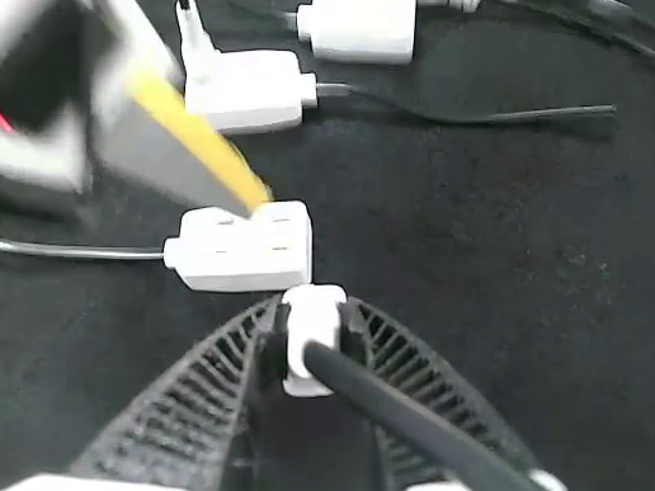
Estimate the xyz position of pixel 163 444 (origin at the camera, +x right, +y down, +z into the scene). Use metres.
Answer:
(-0.025, 0.030, 0.089)

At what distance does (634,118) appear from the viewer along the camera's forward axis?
244mm

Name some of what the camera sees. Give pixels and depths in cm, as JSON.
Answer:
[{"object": "two-prong plug", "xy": [312, 319], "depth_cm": 12.6}]

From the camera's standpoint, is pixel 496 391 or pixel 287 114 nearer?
pixel 496 391

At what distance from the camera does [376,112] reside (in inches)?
9.98

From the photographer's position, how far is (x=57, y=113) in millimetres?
128

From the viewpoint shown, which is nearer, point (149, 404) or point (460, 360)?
point (149, 404)

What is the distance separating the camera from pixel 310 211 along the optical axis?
0.772 ft

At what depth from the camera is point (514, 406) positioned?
199 millimetres

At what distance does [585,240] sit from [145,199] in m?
0.18

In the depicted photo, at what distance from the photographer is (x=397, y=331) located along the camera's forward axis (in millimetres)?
117

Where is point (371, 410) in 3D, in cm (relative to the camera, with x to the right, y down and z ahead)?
(0.7, 2.7, 9.5)

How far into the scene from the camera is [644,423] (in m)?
0.20

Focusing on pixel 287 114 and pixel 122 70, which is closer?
pixel 122 70

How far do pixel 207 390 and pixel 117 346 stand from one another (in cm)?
12.9

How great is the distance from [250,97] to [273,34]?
0.05m

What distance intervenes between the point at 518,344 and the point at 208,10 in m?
0.21

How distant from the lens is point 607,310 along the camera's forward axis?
211mm
